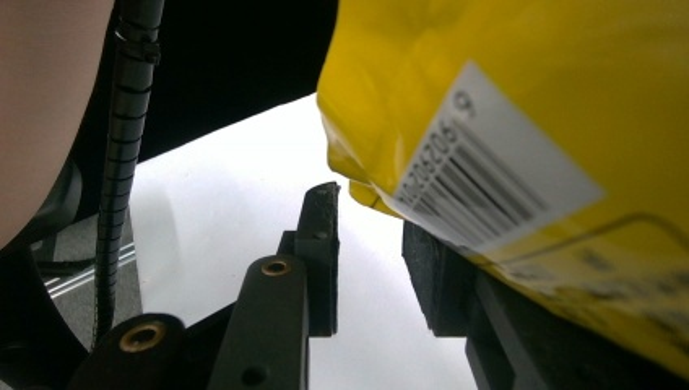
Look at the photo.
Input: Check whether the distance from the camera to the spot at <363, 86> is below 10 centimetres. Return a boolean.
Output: True
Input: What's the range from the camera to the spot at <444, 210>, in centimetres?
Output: 8
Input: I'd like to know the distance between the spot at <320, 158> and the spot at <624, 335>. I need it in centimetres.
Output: 30
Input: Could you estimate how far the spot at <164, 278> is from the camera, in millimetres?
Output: 274
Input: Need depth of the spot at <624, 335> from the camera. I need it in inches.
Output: 2
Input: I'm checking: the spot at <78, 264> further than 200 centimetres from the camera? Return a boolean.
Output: False
